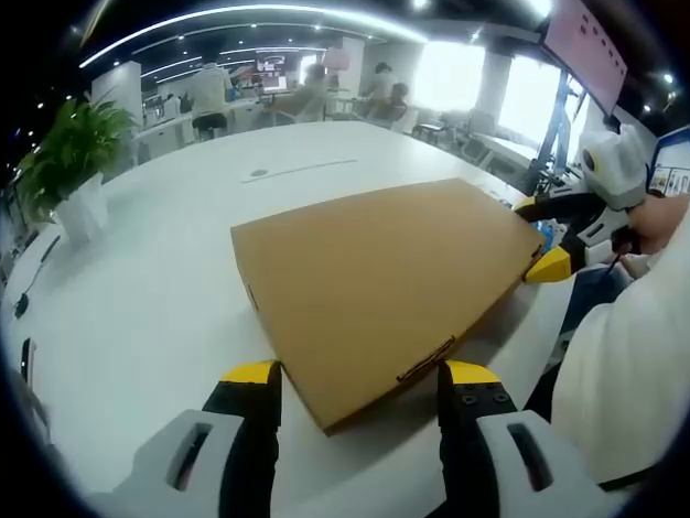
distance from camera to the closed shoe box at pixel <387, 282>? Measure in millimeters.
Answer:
Depth: 137 millimeters.
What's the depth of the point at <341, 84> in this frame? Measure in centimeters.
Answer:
About 292.0 centimeters.
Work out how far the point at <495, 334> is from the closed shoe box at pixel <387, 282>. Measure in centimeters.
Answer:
Straight line: 17.6 centimeters.
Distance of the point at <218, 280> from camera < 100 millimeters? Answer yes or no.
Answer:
No.
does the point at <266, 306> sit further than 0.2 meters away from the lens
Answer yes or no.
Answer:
No.
